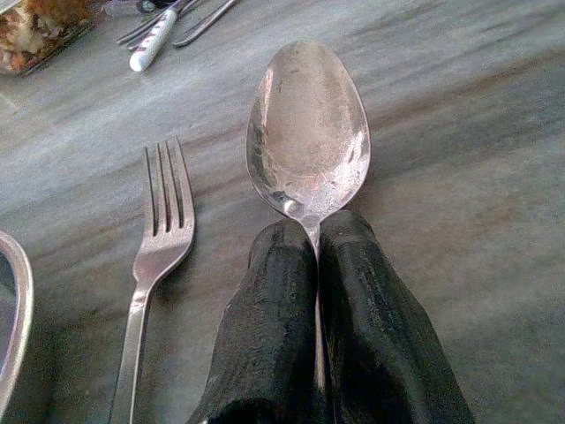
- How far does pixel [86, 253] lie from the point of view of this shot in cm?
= 14.1
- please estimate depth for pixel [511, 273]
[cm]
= 8.5
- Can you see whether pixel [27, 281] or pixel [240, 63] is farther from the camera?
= pixel [240, 63]
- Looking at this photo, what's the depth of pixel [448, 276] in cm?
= 8.9
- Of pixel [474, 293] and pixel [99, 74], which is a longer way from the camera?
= pixel [99, 74]
